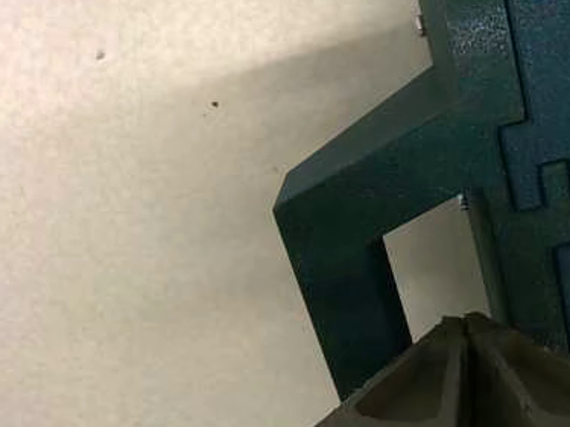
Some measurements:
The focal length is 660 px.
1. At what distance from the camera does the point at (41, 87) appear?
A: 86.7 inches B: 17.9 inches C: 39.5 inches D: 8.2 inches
D
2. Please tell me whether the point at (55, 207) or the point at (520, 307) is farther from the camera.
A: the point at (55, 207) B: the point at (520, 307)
A
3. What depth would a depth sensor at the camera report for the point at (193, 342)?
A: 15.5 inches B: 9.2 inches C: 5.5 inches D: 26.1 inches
B
